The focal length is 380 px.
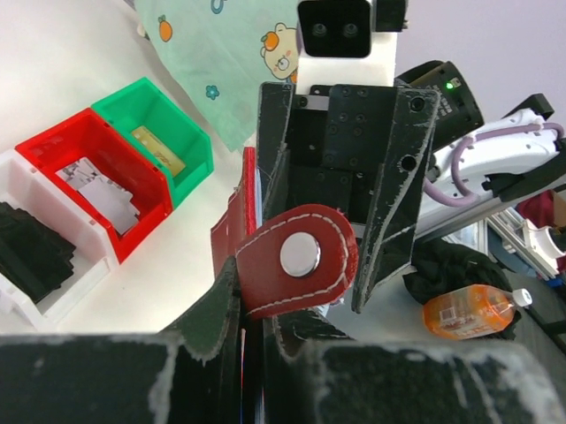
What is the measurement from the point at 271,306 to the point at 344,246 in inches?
0.97

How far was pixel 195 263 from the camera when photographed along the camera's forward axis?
582 millimetres

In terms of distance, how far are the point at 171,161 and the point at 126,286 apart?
0.232 metres

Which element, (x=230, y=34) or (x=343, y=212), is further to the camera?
(x=230, y=34)

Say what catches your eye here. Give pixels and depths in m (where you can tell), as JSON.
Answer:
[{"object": "green bin", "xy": [196, 162], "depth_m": 0.641}, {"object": "golden-tan card", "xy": [159, 148]}, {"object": "white bin", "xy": [63, 296], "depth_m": 0.411}, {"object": "red bin", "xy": [146, 213], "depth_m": 0.558}]

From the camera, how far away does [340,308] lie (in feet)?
2.385

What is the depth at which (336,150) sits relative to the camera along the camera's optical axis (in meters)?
0.238

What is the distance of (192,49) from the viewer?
0.619 m

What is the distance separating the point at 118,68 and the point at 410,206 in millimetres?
630

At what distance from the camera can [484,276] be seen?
908 mm

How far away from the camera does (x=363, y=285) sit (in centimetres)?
17.5

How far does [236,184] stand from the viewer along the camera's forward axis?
710 millimetres

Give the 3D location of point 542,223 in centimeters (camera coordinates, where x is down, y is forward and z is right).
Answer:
(4.4, 146.9, 95.8)

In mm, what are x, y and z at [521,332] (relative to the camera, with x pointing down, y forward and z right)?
(934, 3054, 1837)

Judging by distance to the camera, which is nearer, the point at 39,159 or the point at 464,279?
the point at 39,159

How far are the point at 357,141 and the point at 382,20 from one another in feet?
0.223

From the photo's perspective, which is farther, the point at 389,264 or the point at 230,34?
the point at 230,34

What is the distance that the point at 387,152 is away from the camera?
0.208m
